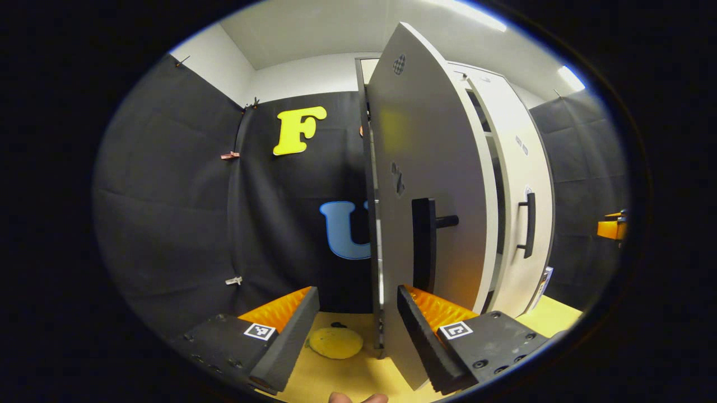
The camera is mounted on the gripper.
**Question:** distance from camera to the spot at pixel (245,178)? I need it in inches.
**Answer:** Roughly 31.5 inches

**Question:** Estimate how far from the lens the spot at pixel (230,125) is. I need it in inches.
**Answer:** Roughly 28.2 inches

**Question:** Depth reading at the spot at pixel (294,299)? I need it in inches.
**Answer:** Roughly 4.5 inches

